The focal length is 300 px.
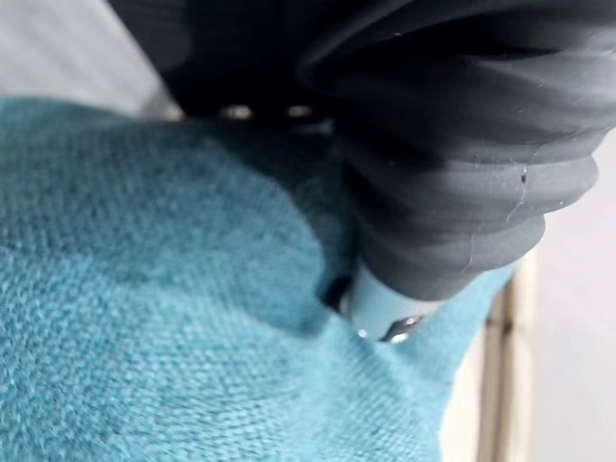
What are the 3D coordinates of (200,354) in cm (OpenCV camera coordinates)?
(-2.5, 2.4, 6.7)

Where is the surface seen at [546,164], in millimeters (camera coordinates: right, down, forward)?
(49, -18, 64)

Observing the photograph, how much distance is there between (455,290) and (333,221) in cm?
3.6

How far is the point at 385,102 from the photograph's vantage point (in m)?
0.065

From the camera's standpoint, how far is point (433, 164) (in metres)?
0.062

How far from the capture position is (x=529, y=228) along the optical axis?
7.0 centimetres

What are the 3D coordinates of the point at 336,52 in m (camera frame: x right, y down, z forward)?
(0.005, -0.042, 0.065)

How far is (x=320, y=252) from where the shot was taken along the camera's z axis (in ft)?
0.277

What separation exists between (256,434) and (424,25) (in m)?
0.088

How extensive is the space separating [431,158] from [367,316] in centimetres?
4.6

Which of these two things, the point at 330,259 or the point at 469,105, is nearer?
the point at 469,105

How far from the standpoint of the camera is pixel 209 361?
0.067 meters

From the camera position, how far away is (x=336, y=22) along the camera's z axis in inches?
2.48

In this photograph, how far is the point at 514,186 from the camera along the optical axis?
6.3 centimetres

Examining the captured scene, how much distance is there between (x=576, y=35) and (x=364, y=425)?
10.1cm

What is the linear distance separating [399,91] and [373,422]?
0.089 meters

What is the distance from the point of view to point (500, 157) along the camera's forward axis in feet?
0.201

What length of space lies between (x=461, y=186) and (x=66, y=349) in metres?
0.091

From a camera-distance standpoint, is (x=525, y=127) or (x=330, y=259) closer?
(x=525, y=127)

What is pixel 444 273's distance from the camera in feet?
0.217
